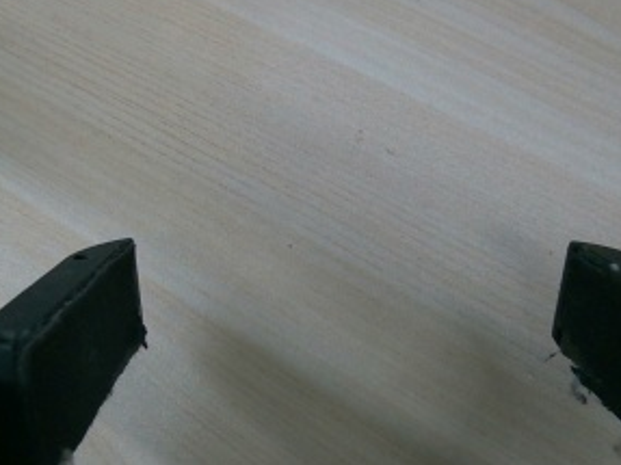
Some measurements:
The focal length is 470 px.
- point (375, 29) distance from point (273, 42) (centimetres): 3.1
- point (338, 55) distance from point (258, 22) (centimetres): 2.8
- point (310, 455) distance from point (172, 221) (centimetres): 7.0
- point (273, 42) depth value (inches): 5.6
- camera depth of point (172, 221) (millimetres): 129
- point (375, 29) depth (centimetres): 14.1
